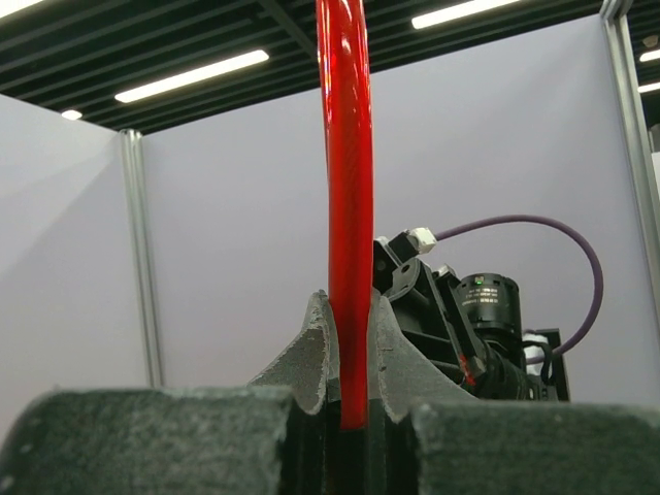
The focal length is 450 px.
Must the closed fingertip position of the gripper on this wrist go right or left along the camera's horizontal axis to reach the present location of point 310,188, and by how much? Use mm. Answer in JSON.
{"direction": "left", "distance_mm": 46}

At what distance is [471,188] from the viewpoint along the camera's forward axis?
80.6 centimetres

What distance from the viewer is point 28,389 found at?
77.7 cm

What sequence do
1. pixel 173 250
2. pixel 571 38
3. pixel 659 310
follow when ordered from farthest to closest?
pixel 173 250, pixel 571 38, pixel 659 310

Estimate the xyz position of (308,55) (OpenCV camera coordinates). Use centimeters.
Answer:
(-13.7, -129.0, 301.1)

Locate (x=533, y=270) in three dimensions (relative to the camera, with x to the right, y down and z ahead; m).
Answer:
(0.363, 0.041, 0.769)

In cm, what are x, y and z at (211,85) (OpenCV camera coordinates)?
(-85.6, -118.7, 332.5)

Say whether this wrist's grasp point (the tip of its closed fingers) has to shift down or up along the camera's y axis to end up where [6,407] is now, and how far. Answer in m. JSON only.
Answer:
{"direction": "down", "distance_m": 0.238}

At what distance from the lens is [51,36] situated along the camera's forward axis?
9.011 feet

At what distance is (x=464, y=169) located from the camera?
81.1 cm

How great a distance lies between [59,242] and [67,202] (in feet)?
0.276

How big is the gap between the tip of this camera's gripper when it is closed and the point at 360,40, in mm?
80

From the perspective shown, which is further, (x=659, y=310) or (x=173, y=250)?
(x=173, y=250)

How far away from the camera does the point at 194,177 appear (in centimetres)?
102.0

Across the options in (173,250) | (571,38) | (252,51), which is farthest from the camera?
(252,51)

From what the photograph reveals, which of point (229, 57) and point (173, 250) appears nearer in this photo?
point (173, 250)

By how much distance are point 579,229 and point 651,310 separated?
0.176m

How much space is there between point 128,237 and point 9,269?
275 mm

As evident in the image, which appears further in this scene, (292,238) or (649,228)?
(292,238)

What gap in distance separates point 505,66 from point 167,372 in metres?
0.953

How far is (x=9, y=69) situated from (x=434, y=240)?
353.5 centimetres

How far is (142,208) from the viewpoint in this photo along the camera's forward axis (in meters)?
1.059

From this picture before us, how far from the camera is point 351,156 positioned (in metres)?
0.108

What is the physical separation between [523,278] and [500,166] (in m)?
0.207

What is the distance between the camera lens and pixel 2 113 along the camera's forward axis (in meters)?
0.812

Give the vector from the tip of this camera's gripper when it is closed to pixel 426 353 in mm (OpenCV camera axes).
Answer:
(46, 41, 102)

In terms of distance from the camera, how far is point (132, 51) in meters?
2.880
